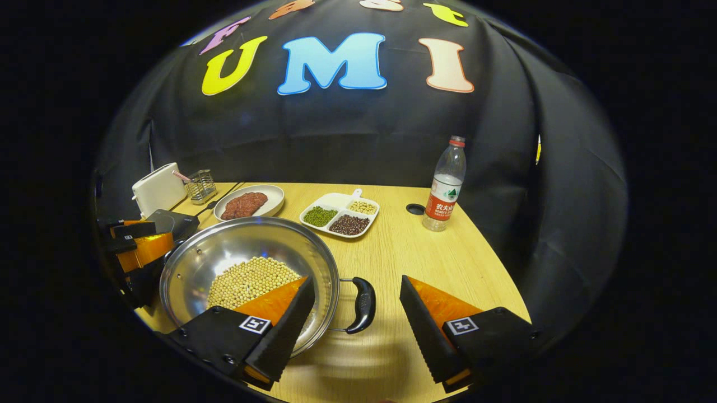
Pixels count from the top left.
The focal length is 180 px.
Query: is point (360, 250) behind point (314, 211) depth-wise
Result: no
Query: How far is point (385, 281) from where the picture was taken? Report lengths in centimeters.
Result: about 26 cm
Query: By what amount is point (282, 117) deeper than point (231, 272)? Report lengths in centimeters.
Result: about 27 cm
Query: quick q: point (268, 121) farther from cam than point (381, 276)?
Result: yes
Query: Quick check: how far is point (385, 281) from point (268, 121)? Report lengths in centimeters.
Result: about 64 cm
